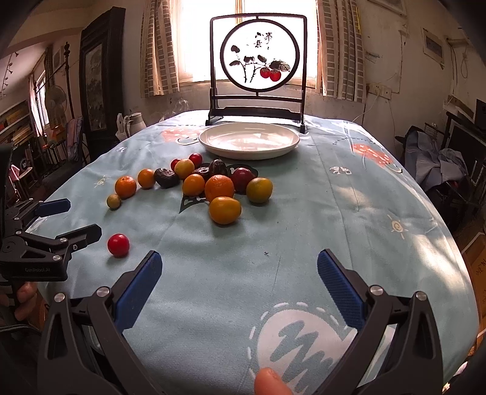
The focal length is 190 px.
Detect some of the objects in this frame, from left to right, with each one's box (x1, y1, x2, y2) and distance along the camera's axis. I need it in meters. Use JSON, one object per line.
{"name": "red cherry tomato", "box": [107, 234, 130, 257], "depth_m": 0.191}
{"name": "yellow-green round fruit", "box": [107, 194, 121, 210], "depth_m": 0.269}
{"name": "orange citrus fruit", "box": [115, 176, 137, 199], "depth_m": 0.292}
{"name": "white pitcher", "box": [124, 112, 146, 136], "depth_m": 1.003}
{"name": "orange citrus fruit", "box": [137, 169, 155, 189], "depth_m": 0.313}
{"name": "dark wrinkled fruit", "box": [154, 168, 180, 188], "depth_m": 0.314}
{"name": "orange citrus fruit", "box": [174, 159, 195, 180], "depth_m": 0.335}
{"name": "orange citrus fruit", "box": [182, 174, 205, 197], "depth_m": 0.293}
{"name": "red cherry tomato", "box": [188, 153, 203, 168], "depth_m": 0.382}
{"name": "dark wrinkled fruit", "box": [192, 167, 211, 181], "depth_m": 0.328}
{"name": "white oval plate", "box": [199, 122, 300, 160], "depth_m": 0.495}
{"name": "orange citrus fruit", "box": [204, 175, 234, 202], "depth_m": 0.264}
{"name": "orange citrus fruit", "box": [209, 196, 241, 225], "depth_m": 0.237}
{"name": "dark wrinkled fruit", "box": [209, 159, 228, 177], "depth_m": 0.317}
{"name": "orange citrus fruit", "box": [246, 177, 273, 203], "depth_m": 0.271}
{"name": "red cherry tomato", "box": [260, 67, 270, 78], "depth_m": 0.555}
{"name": "red cherry tomato", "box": [269, 70, 281, 82], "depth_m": 0.549}

